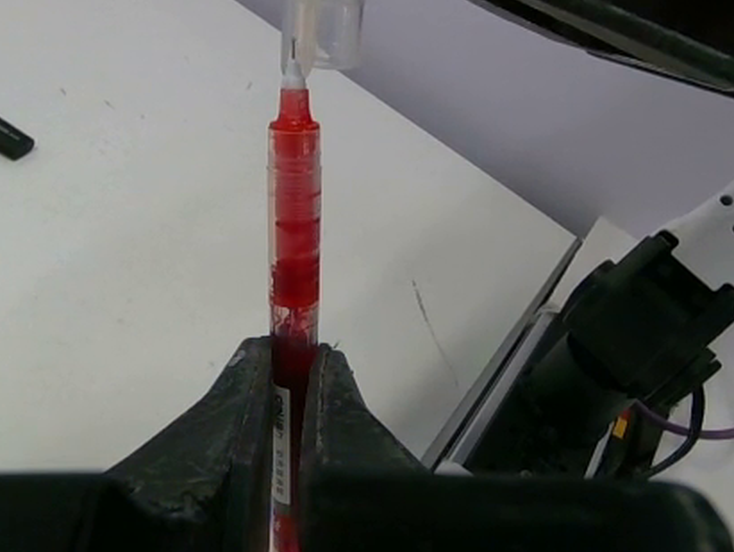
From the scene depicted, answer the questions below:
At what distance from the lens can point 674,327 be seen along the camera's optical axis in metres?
0.402

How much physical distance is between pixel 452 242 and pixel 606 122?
0.676 ft

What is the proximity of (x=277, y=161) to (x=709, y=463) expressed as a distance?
0.535 meters

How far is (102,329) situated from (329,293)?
6.54 inches

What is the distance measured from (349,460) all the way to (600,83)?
66.1 centimetres

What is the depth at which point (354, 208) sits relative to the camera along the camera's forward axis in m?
0.600

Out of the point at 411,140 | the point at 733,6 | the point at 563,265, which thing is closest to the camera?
the point at 733,6

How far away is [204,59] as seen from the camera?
26.53 inches

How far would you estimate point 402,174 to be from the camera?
0.666 metres

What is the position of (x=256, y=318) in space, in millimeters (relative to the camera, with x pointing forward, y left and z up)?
(469, 75, -29)

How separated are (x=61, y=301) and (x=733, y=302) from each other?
15.40 inches

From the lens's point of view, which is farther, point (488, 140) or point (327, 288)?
point (488, 140)

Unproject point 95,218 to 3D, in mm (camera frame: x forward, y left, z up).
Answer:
(475, 188, 40)

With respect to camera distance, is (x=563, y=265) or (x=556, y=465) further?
(x=563, y=265)

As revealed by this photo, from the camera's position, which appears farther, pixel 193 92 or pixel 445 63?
pixel 445 63

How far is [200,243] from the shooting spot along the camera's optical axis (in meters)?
0.497

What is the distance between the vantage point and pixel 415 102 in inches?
30.45

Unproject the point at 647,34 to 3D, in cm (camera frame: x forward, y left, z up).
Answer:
(12.1, -4.7, 4.0)

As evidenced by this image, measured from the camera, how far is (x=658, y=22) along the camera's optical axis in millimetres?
121

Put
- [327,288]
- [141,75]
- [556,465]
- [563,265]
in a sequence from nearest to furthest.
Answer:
[556,465]
[327,288]
[141,75]
[563,265]

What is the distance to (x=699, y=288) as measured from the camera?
1.337 ft

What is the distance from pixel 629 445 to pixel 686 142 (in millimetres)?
300

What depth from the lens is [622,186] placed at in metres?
0.709
